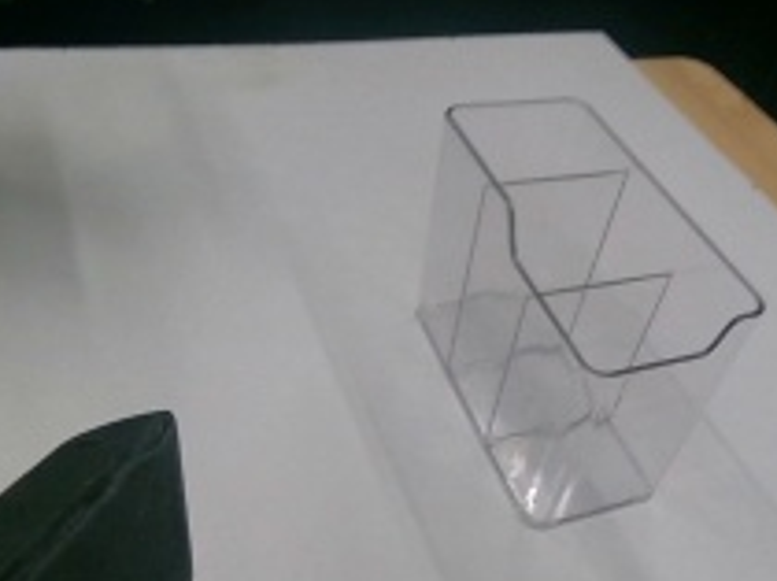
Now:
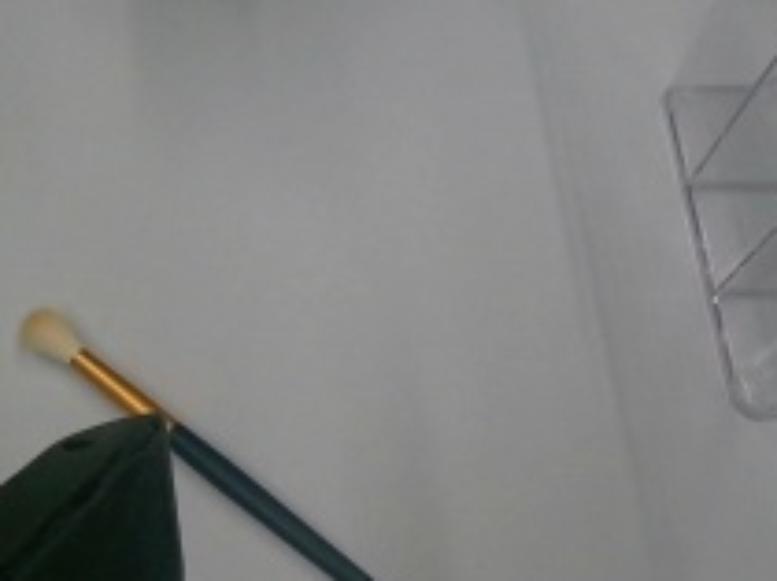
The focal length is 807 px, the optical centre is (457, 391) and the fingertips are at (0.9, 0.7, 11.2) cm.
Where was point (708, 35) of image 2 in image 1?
[430, 261]
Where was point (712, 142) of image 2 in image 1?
[452, 331]
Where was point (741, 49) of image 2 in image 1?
[447, 257]
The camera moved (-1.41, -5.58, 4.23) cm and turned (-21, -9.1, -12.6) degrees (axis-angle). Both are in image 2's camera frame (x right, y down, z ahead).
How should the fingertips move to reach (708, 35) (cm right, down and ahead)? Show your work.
Match in image 1: (430, 261)
Lens distortion: small
Corrected for the turn = (430, 261) rotated by (21, 9.1, 12.6) degrees = (634, -67)
Disparity in y = -67 - 35 = -102 px
Pixels from centre = -67 - 391 = -458 px
Depth = (focal length * move down - pixels from centre * move ahead) / disparity = (807 * (-5.58) - (-458) * 4.23) / (-102) = (-4503.06 - (-1937.34)) / (-102) = -2565.72 / (-102) = 25.2 cm
Right of the camera ≈ 7.9 cm
Down from the camera ≈ -11.2 cm
Offset = (right, down, depth) - fingertips = (7.9, -11.2, 25.2) - (0.9, 0.7, 11.2) = (7.0, -11.9, 14.0) cm
Between the fingers? no
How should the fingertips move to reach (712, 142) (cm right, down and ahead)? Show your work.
Match in image 1: (452, 331)
Lens distortion: small
Corrected for the turn = (452, 331) rotated by (21, 9.1, 12.6) degrees = (638, 25)
Disparity in y = 25 - 142 = -117 px
Pixels from centre = 25 - 391 = -366 px
Depth = (focal length * move down - pixels from centre * move ahead) / disparity = (807 * (-5.58) - (-366) * 4.23) / (-117) = (-4503.06 - (-1548.18)) / (-117) = -2954.88 / (-117) = 25.3 cm
Right of the camera = (x - centre x) * depth / focal length = (712 - 457) * 25.3 / 807 = 8.0 cm
Down from the camera = (y - centre y) * depth / focal length = (142 - 391) * 25.3 / 807 = -7.8 cm
Offset = (right, down, depth) - fingertips = (8.0, -7.8, 25.3) - (0.9, 0.7, 11.2) = (7.1, -8.5, 14.1) cm
Between the fingers? no
